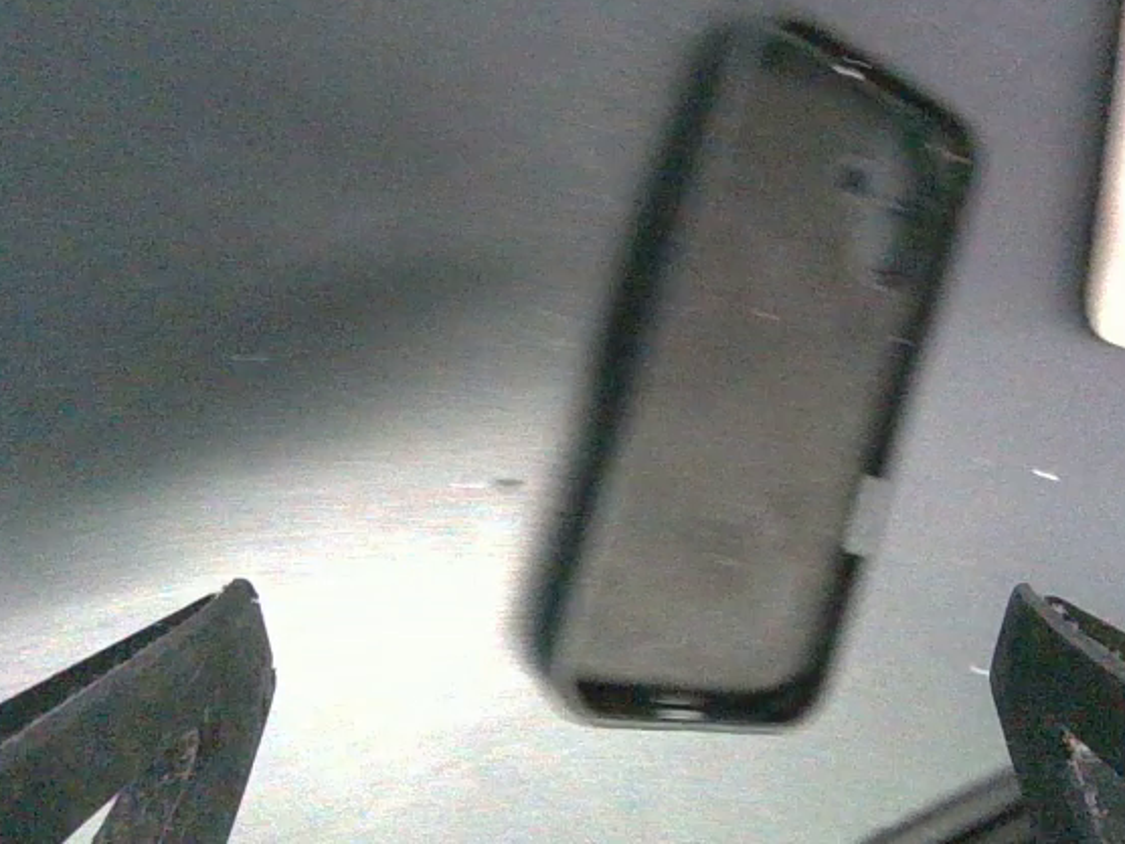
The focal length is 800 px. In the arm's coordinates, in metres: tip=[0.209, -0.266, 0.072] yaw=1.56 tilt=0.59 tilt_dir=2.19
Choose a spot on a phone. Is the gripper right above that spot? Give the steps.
Phone: at (767, 328)
Where the gripper would land: (473, 502)
Gap right in the picture ≈ 0.069 m
Gap up in the picture ≈ 0.031 m
Picture right, in the arm's axes = (cos(yaw), sin(yaw)) = (cos(1.56), sin(1.56)) = (0.011, 1.000)
Picture up, in the arm's axes = (-sin(yaw), cos(yaw)) = (-1.000, 0.011)
Move = gap right × picture right + gap up × picture up = 0.069 × (0.011, 1.000) + 0.031 × (-1.000, 0.011) = (-0.030, 0.069) m
Goal = tip + move = (0.209, -0.266) + (-0.030, 0.069) = (0.179, -0.197) m
Length of the move = √((-0.030)² + 0.069²) = 0.075 m
Lined up (within 0.02 m)? 0.075 ≥ 0.02, so no
